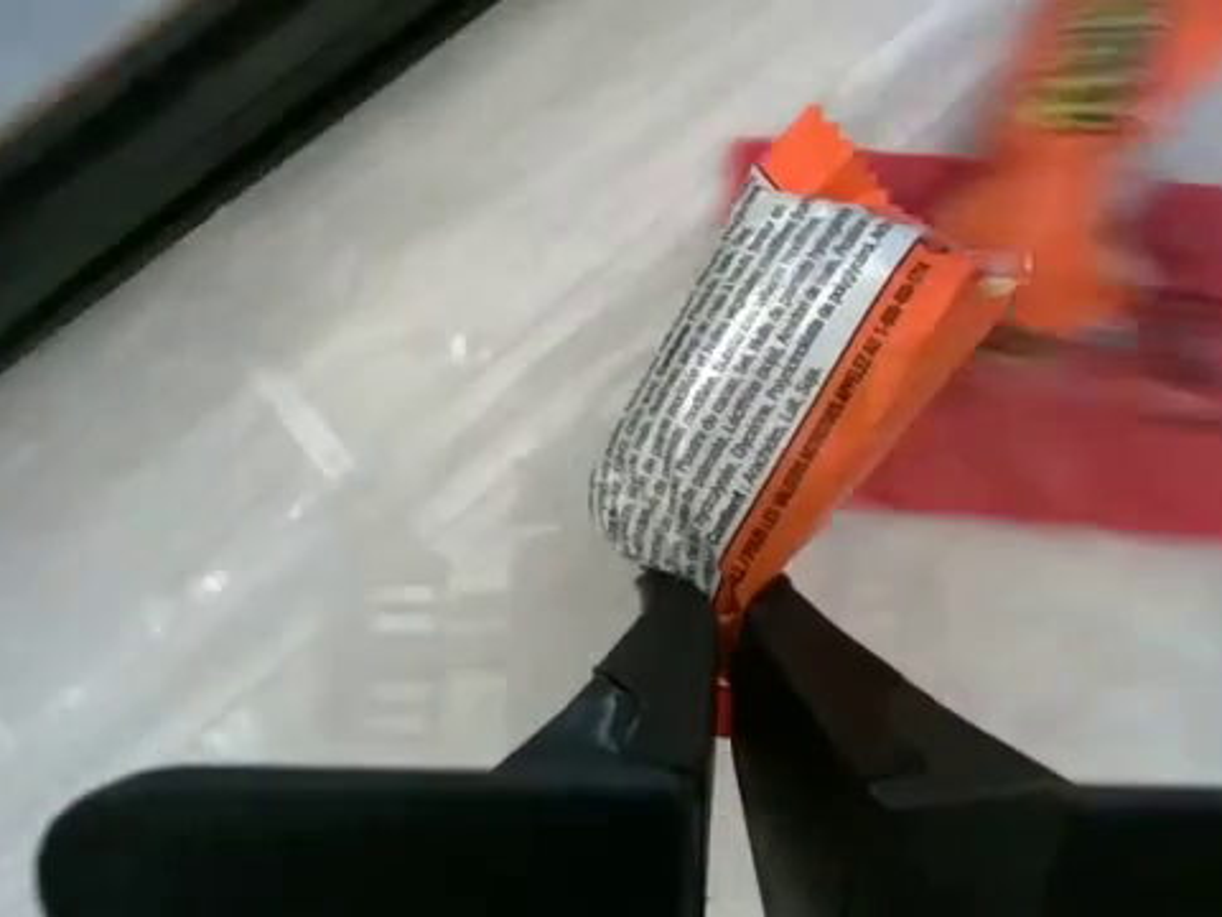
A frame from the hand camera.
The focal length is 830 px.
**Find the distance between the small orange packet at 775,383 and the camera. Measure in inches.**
About 3.7 inches

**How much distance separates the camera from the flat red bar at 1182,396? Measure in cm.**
About 13.0 centimetres

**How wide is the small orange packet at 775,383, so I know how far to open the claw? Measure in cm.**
About 3.0 centimetres

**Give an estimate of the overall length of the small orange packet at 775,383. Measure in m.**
About 0.052 metres

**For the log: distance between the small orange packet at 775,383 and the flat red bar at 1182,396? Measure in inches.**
About 3.2 inches

